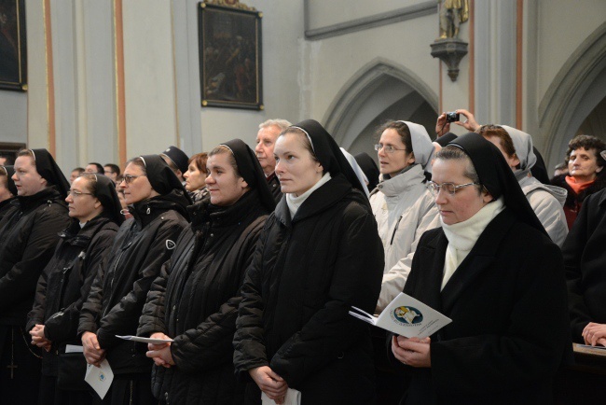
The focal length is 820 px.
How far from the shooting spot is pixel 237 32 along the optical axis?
15.0 meters

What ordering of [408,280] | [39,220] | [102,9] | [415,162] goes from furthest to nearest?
[102,9] → [39,220] → [415,162] → [408,280]

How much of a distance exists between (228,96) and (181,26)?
7.84 feet

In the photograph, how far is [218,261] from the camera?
3.92 metres

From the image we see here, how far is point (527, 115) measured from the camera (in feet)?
39.5

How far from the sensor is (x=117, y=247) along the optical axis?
4.94m

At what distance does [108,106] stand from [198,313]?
345 inches

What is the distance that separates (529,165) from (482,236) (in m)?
1.68

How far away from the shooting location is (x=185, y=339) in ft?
12.4

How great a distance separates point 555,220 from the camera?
13.5 ft

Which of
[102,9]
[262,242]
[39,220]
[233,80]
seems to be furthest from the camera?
[233,80]

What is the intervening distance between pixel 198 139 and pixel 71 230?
7685mm

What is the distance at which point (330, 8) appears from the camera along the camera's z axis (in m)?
15.7

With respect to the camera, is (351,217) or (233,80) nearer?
(351,217)

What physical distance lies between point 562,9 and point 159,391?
32.0 ft

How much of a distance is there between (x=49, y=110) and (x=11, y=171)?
5.31m

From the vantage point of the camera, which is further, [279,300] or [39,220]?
[39,220]

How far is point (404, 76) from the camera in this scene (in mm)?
14586

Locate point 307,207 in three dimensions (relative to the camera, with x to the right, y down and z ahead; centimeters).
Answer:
(2, 2, 350)

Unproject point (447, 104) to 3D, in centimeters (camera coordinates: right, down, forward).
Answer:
(227, -152, 1285)

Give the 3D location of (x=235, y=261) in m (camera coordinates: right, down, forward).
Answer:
(-0.32, 0.28, 3.89)

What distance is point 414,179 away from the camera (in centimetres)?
420

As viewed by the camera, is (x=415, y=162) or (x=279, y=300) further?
(x=415, y=162)
